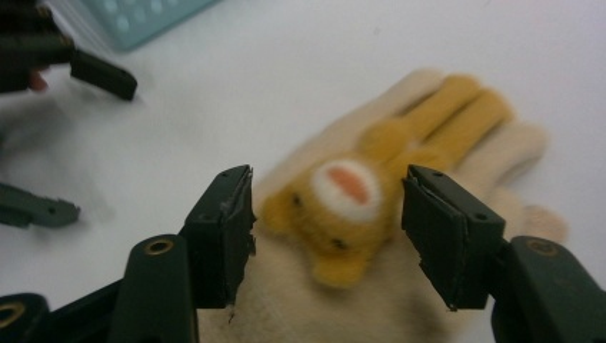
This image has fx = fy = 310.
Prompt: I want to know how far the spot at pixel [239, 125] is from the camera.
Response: In camera coordinates, the spot at pixel [239, 125] has a depth of 20.2 cm.

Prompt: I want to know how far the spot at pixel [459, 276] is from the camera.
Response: In camera coordinates, the spot at pixel [459, 276] has a depth of 7.0 cm.

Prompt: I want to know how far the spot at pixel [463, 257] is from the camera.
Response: In camera coordinates, the spot at pixel [463, 257] has a depth of 6.9 cm.

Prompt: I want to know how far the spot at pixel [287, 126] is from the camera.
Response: In camera coordinates, the spot at pixel [287, 126] has a depth of 19.6 cm.

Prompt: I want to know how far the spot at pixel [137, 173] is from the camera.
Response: In camera coordinates, the spot at pixel [137, 173] has a depth of 19.1 cm.

